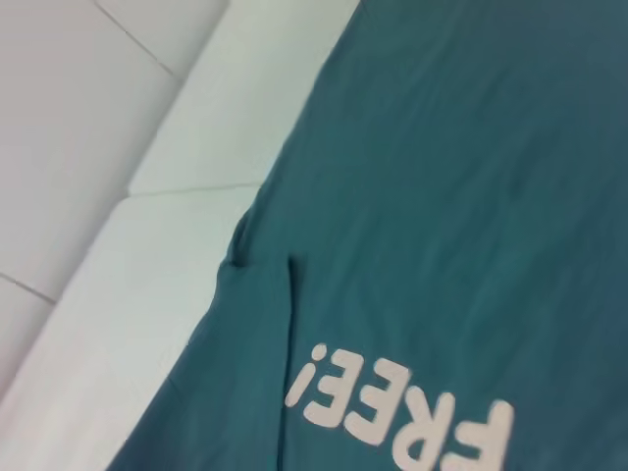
From the camera, how far is pixel (491, 245)? Tell me briefly. Maybe 39.3 cm.
Distance of pixel (392, 70) from the lens? Tell me briefly. 57.6 cm from the camera.
depth check: pixel (464, 146) vs pixel (127, 36), which is farther
Tell me briefly. Pixel (127, 36) is the farther one.
I want to know how far pixel (177, 221) is from the camera. Tell me briefly. Pixel (177, 221) sits about 70.3 cm away.
How far is pixel (493, 119) from where the picture was taken? Tell me briefly. Roughly 45.4 cm from the viewpoint.
What is the distance between pixel (392, 70) and pixel (472, 66), measured point to point? Tell me briefly. Around 9.5 cm, point to point.
Give me the depth of pixel (472, 66). Tell me briefly. 50.2 cm or so.
Find the real distance, not the image one, between pixel (127, 36) and pixel (491, 245). Tell me briefly. Best guess: 69.6 cm.
